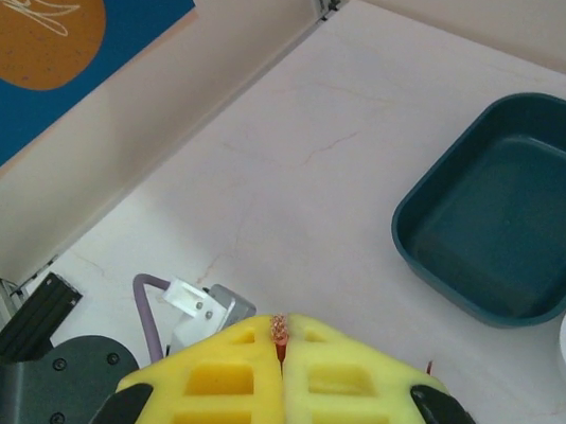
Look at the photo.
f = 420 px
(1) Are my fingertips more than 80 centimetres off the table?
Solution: no
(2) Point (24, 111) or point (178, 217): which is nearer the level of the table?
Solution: point (178, 217)
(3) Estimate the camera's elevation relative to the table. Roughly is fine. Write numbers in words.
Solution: forty-five centimetres
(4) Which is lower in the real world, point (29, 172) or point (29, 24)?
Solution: point (29, 172)
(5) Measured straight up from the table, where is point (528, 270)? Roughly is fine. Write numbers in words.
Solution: zero centimetres
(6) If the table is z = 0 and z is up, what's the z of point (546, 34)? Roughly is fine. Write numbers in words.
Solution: four centimetres
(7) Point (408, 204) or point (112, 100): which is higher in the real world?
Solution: point (112, 100)
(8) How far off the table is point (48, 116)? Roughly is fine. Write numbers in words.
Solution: fourteen centimetres
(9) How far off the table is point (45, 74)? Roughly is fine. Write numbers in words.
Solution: eighteen centimetres
